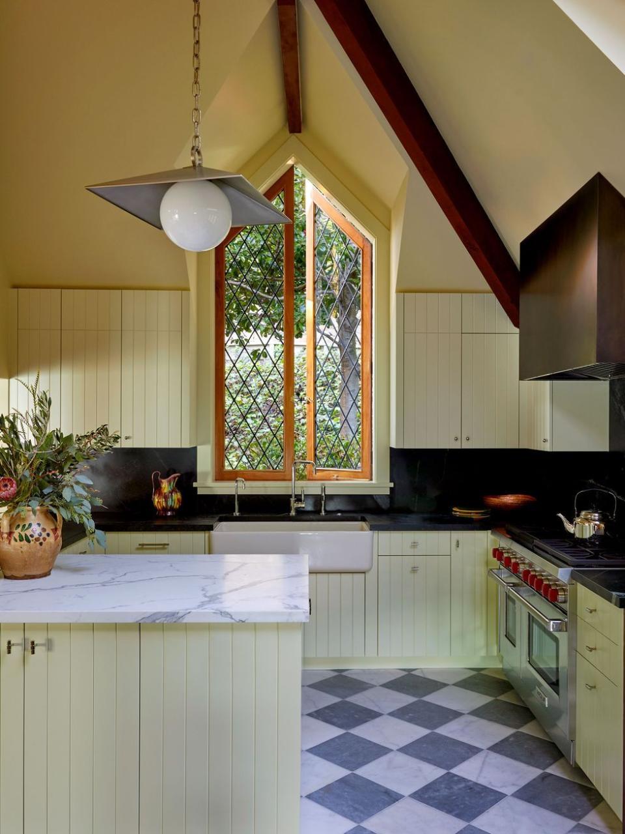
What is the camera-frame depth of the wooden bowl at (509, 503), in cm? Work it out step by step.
Opposite edges: (484, 504), (536, 500)
Real size across the line of sight ≈ 33.2 cm
Size in the image = √((536 - 484)² + (504 - 500)²) = 52 px
Focal length ≈ 720 px
Distance from the camera = focal length · real size / size in the image = 720 · 33.2 / 52 = 459.7 cm
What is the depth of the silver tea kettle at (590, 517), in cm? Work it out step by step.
Opposite edges: (612, 490), (571, 534)
Real size across the line of sight ≈ 30.6 cm
Size in the image = √((612 - 571)² + (534 - 490)²) = 60 px
Distance from the camera = focal length · real size / size in the image = 720 · 30.6 / 60 = 367.2 cm
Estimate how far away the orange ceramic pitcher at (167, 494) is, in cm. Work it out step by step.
Opposite edges: (171, 474), (171, 516)
Real size across the line of sight ≈ 27.8 cm
Size in the image = 516 - 474 = 42 px
Distance from the camera = focal length · real size / size in the image = 720 · 27.8 / 42 = 476.6 cm
